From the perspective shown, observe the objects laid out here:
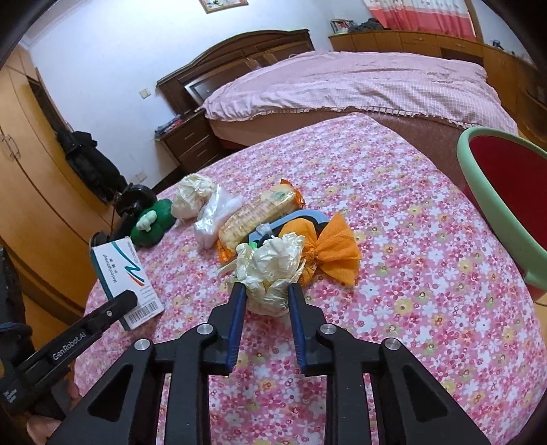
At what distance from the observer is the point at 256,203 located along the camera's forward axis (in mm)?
211

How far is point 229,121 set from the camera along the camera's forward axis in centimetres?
126.9

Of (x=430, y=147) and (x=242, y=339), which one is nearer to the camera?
(x=242, y=339)

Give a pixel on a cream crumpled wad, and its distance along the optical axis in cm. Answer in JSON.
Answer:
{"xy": [270, 265], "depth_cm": 12.5}

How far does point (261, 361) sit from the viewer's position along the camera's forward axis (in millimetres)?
129

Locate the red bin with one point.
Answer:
(506, 178)

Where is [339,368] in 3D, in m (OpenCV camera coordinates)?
(0.023, 0.044, 0.057)

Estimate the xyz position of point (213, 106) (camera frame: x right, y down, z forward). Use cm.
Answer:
(-43.3, -100.3, 140.5)

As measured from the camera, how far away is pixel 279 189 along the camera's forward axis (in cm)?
21.1

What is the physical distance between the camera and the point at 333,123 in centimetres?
31.9

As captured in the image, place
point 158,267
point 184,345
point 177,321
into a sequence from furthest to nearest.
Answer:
point 158,267, point 177,321, point 184,345

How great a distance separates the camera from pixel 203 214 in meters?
0.222

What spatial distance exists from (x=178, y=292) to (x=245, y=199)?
5.34 inches

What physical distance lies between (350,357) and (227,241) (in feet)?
0.514

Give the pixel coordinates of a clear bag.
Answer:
[214,216]

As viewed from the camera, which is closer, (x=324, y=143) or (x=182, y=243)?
(x=182, y=243)

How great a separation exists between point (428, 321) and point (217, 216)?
0.214 metres

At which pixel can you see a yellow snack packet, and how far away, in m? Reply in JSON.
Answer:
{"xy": [258, 214], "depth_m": 0.198}

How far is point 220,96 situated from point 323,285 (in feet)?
5.900

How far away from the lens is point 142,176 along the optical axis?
1.696 meters

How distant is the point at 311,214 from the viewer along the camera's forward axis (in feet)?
0.586
